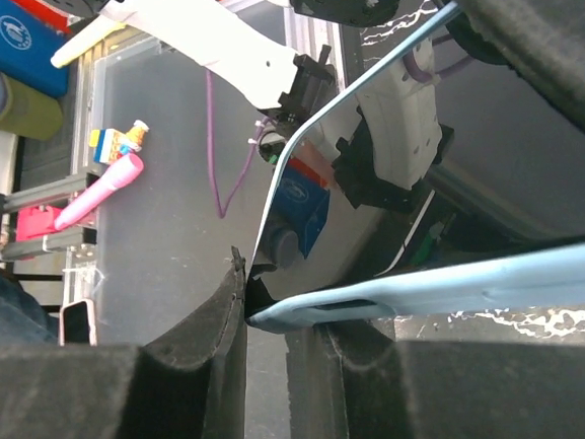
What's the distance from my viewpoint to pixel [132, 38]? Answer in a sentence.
Pixel [132, 38] sits 815 millimetres from the camera.
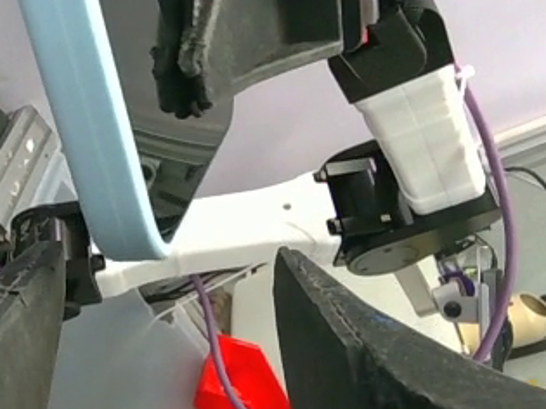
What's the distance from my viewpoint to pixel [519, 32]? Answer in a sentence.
Pixel [519, 32] sits 733 millimetres from the camera.
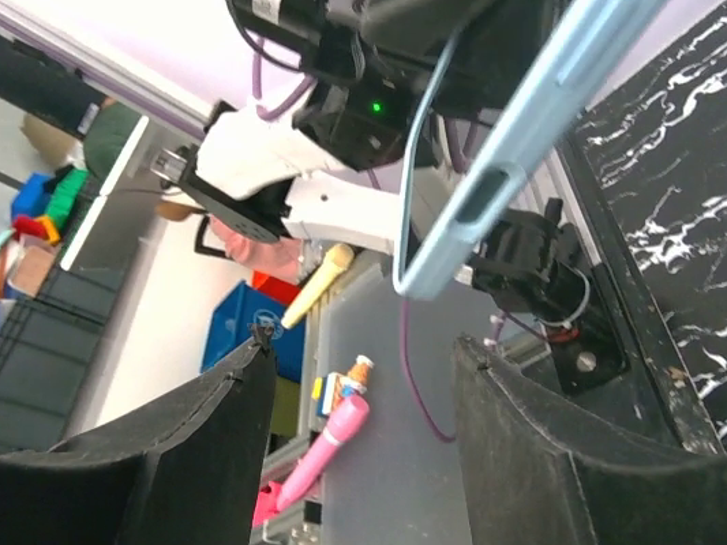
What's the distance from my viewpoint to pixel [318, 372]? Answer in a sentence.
Pixel [318, 372] sits 959 millimetres from the camera.
